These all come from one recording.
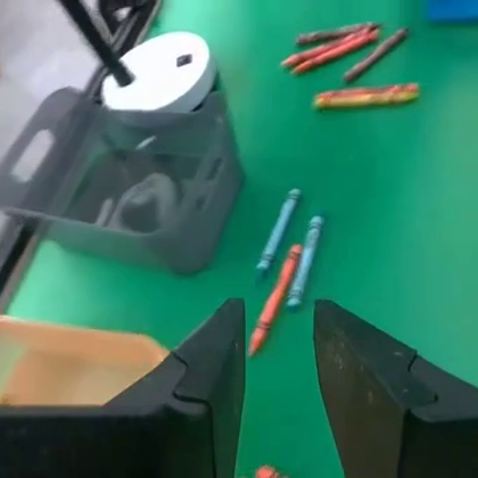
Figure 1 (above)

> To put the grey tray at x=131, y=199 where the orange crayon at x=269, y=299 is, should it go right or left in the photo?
Right.
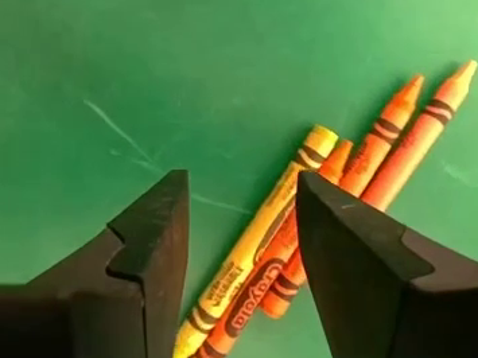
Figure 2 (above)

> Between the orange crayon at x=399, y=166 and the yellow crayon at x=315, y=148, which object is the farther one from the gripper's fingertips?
The orange crayon.
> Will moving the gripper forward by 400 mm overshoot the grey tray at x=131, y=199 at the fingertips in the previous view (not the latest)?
Yes.
